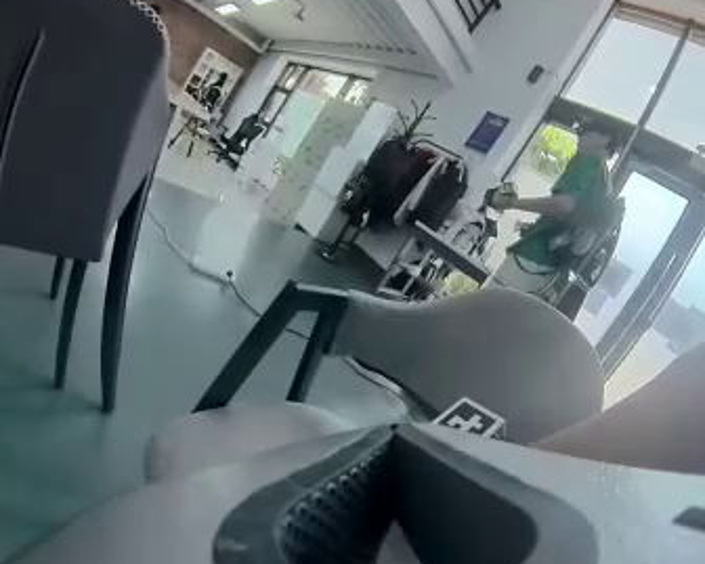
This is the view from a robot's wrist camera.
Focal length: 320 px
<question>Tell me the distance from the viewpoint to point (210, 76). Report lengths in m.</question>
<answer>The z-distance from the camera to point (210, 76) is 5.773 meters.</answer>
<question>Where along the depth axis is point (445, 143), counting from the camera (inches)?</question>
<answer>Seen from the camera, point (445, 143) lies at a depth of 124.3 inches.</answer>
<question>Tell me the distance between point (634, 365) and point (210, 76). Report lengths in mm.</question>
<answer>Between point (634, 365) and point (210, 76), the distance is 8237 millimeters.</answer>
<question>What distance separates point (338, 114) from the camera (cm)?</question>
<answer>The camera is separated from point (338, 114) by 367.9 centimeters.</answer>
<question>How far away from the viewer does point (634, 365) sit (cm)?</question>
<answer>Point (634, 365) appears at a camera distance of 200.9 centimeters.</answer>
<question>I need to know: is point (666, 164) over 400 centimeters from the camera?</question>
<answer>nope</answer>
